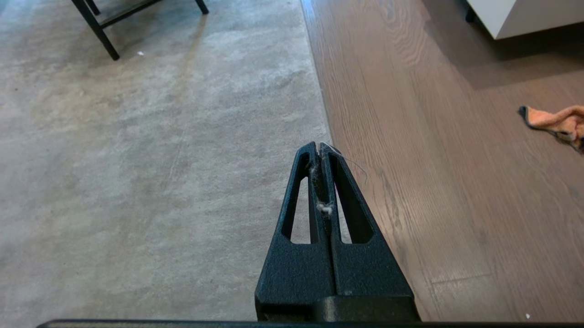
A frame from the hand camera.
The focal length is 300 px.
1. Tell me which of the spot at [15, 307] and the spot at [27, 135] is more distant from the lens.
the spot at [27, 135]
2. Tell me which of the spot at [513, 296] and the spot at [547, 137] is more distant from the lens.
the spot at [547, 137]
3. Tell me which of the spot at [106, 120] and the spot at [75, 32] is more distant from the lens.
the spot at [75, 32]
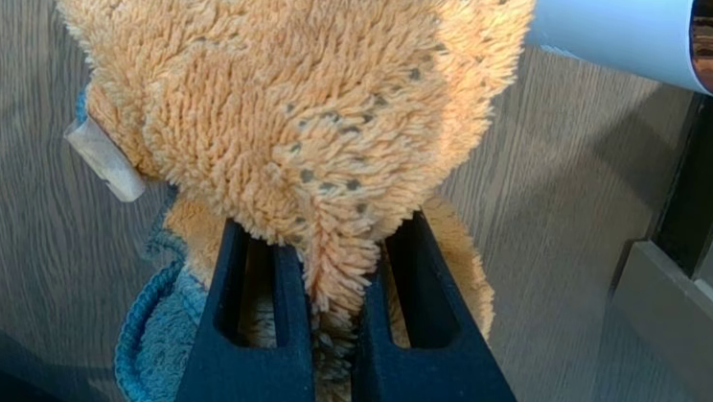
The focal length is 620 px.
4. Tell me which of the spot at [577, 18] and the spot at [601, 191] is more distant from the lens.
the spot at [601, 191]
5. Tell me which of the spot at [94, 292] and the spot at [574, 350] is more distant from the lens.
the spot at [574, 350]
